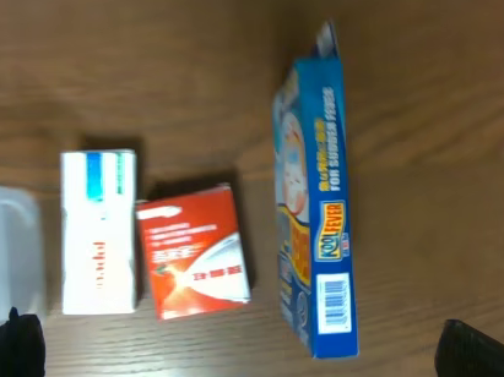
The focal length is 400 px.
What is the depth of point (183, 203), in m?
0.290
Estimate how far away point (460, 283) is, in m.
0.331
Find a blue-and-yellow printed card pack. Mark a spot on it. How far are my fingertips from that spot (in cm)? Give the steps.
Where the fingertips would meet: pixel (238, 349), depth ≈ 9.5 cm
Blue-and-yellow printed card pack: pixel (312, 186), depth ≈ 22.3 cm
Ahead = object depth - fingertip depth = 22.3 - 9.5 = 12.8 cm
Right of the fingertips ≈ 4.1 cm
Down from the fingertips ≈ -4.5 cm
Distance = sqrt(ahead^2 + right^2 + down^2) = sqrt(12.8^2 + 4.1^2 + (-4.5)^2) = 14.2 cm
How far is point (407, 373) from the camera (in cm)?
32.8
